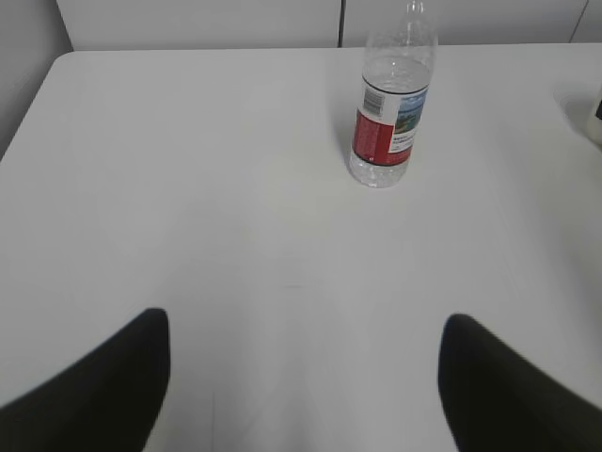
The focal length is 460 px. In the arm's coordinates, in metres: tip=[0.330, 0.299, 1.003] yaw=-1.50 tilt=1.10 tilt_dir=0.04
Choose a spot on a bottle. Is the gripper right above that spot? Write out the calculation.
Bottle: pixel (387, 119)
Spot straight below the gripper: below the picture
Gap right in the picture ~ 0.082 m
Gap up in the picture ~ 0.298 m
Picture right, in the arm's axes = (cos(yaw), sin(yaw)) = (cos(-1.50), sin(-1.50)) = (0.071, -0.997)
Picture up, in the arm's axes = (-sin(yaw), cos(yaw)) = (0.997, 0.071)
Move = gap right * picture right + gap up * picture up = 0.082 * (0.071, -0.997) + 0.298 * (0.997, 0.071) = (0.303, -0.061) m
Target = tip + move = (0.330, 0.299) + (0.303, -0.061) = (0.633, 0.238) m
Distance to move = sqrt(0.303**2 + (-0.061)**2) = 0.309 m
Lined up (within 0.02 m)? 0.309 >= 0.02, so no
